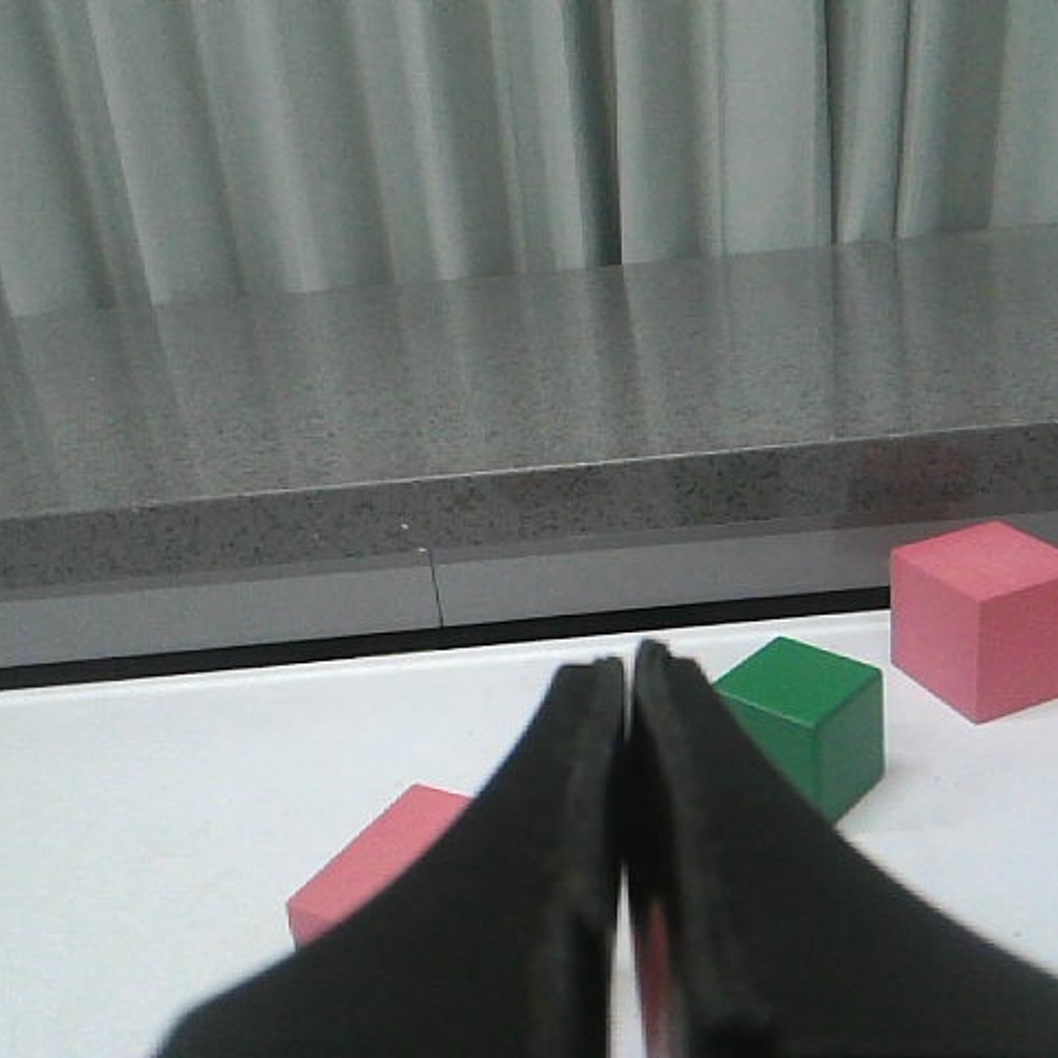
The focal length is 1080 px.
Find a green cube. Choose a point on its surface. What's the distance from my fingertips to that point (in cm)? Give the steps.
Where the fingertips would meet: at (621, 793), depth ≈ 11.6 cm
Green cube: at (805, 721), depth ≈ 38.8 cm
Forward = object depth − fingertip depth = 38.8 − 11.6 = 27.2 cm
Right of the fingertips ≈ 6.5 cm
Down from the fingertips ≈ 5.2 cm
Distance = √(forward² + right² + down²) = √(27.2² + 6.5² + 5.2²) = 28.4 cm
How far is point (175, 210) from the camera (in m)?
1.086
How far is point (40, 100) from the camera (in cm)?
106.2
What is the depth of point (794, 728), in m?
0.392
